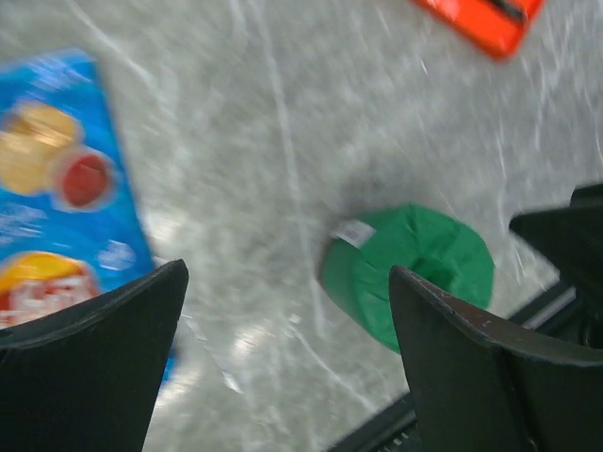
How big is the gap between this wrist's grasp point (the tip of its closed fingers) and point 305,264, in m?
0.220

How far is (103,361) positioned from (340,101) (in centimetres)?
33.4

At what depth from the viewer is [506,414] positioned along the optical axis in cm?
6.5

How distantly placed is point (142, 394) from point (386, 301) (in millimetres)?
189

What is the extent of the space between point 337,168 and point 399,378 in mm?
228

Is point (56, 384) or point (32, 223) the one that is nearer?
point (56, 384)

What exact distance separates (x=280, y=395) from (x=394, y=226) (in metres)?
0.216

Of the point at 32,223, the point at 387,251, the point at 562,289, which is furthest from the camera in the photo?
the point at 562,289

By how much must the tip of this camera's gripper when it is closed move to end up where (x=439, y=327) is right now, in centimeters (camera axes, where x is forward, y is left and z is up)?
(-5.4, -4.2, -0.8)

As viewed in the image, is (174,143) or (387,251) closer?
(387,251)

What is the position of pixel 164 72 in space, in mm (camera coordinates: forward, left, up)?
(343, 127, 146)

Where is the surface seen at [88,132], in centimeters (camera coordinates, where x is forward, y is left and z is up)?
(32.2, 18.7, 8.5)

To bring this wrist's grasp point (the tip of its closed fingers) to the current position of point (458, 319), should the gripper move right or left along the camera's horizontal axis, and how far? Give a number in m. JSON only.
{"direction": "right", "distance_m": 0.044}

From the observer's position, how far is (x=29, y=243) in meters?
0.307

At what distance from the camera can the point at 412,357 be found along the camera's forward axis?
118 millimetres

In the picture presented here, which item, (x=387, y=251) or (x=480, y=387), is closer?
(x=480, y=387)

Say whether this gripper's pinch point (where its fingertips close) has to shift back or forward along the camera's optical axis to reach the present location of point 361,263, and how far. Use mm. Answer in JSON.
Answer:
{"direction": "forward", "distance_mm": 115}

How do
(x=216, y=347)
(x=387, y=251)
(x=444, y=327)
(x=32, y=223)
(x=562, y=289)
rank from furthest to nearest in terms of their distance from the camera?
1. (x=562, y=289)
2. (x=216, y=347)
3. (x=32, y=223)
4. (x=387, y=251)
5. (x=444, y=327)

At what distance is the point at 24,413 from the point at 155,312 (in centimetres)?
5.6

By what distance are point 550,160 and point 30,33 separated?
535 mm

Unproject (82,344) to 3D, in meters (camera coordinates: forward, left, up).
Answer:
(0.080, 0.048, -0.025)

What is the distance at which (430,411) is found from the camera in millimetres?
102

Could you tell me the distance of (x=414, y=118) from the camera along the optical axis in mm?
381

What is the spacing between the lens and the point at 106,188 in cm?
32.2

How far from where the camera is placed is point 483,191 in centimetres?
39.5

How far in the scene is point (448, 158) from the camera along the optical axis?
15.27 inches

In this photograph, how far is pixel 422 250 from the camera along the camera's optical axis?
0.266m
